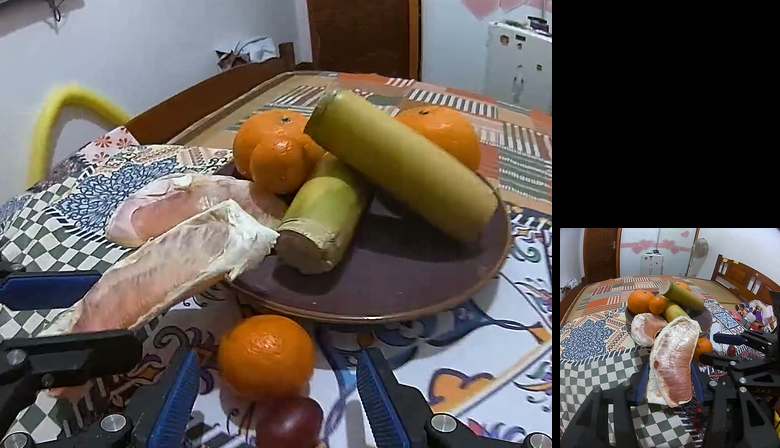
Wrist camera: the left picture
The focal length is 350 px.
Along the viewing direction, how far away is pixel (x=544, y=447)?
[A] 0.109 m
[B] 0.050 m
B
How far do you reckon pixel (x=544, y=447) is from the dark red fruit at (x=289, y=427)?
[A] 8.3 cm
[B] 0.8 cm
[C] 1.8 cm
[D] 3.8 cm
A
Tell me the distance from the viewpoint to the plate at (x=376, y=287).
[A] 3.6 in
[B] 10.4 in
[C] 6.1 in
C
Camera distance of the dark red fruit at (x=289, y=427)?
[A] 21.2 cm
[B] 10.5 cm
B
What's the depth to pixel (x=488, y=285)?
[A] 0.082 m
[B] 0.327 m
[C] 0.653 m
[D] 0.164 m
D
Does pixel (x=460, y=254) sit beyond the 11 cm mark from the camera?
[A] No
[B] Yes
B
